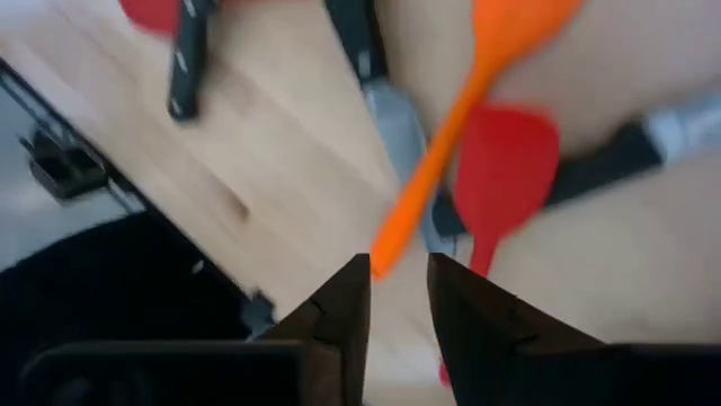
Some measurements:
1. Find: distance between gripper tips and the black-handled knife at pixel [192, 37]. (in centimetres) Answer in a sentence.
The gap from the gripper tips to the black-handled knife at pixel [192, 37] is around 19.5 cm.
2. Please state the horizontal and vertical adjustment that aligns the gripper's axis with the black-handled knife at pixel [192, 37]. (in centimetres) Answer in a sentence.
It's 11.3 cm left and 7.3 cm up in the gripper's frame.
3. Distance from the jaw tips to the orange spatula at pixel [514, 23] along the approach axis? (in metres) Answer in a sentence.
Projected onto the approach axis, the distance from the fingertips to the orange spatula at pixel [514, 23] comes to 0.067 m.
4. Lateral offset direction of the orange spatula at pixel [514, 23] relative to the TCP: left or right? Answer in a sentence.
For alignment with the orange spatula at pixel [514, 23], the direction of travel is right.
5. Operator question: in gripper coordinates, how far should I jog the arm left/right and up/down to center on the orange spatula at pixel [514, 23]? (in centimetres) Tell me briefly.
Move the gripper 5.1 cm right and 7.3 cm up.
